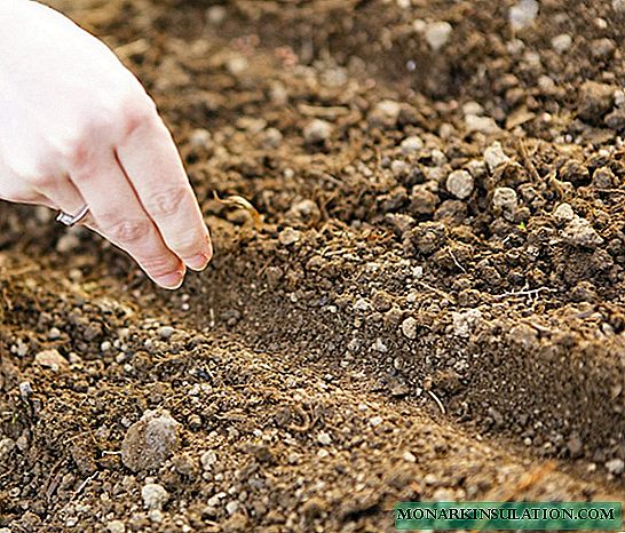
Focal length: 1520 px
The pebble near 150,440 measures 0.027 m across.
